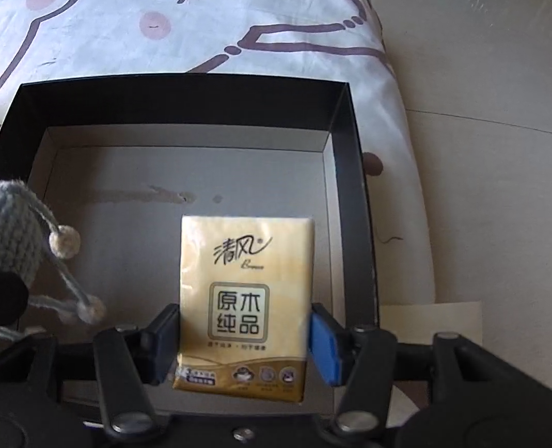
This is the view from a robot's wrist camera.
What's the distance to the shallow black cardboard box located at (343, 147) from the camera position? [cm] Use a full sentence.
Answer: The range from the camera to the shallow black cardboard box located at (343, 147) is 20.8 centimetres.
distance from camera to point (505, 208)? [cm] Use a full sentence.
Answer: In camera coordinates, point (505, 208) has a depth of 46.8 centimetres.
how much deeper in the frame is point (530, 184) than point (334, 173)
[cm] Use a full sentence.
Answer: From the viewpoint, point (530, 184) is farther than point (334, 173) by approximately 26.2 centimetres.
